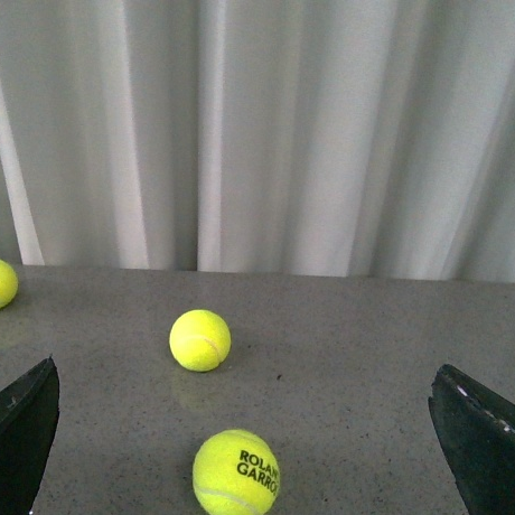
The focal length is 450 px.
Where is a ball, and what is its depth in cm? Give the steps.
Pixel: (236, 470)
Edges: (196, 496), (274, 457)
Size in the image = sqrt((274 - 196)^2 + (496 - 457)^2) = 87 px
Actual size: about 6.6 cm
Distance = focal length * actual size / size in the image = 450 * 6.6 / 87 = 34.1 cm
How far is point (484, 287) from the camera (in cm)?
68.1
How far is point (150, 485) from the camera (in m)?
0.379
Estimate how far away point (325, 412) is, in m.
0.455
